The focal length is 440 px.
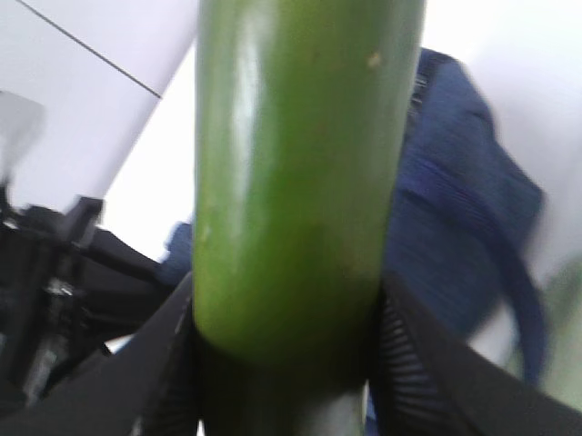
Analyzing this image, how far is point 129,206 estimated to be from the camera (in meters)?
0.684

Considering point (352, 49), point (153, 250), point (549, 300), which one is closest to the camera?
point (352, 49)

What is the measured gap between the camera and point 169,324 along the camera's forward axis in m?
0.088

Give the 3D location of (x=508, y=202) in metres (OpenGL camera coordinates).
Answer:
(0.155, 0.000, -0.323)

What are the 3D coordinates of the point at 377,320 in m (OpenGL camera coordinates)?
(0.018, -0.026, -0.096)

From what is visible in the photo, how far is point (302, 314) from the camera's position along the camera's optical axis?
0.291 feet

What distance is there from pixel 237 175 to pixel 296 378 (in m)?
0.045

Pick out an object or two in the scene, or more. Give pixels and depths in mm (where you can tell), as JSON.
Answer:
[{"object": "bag", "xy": [454, 228]}, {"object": "cucumber", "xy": [300, 182], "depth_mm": 81}]

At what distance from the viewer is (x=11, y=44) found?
57.2 centimetres

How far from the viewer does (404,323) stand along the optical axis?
0.287 feet

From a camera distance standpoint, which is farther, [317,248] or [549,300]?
[549,300]

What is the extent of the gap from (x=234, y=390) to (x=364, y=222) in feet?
0.146

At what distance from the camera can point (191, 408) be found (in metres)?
0.085

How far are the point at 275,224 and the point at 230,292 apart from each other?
0.017m

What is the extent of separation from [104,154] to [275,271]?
69.9 centimetres

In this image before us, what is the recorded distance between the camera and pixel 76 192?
0.707 m

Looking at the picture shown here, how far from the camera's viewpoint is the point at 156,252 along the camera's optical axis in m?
0.601

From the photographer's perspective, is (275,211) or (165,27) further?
(165,27)
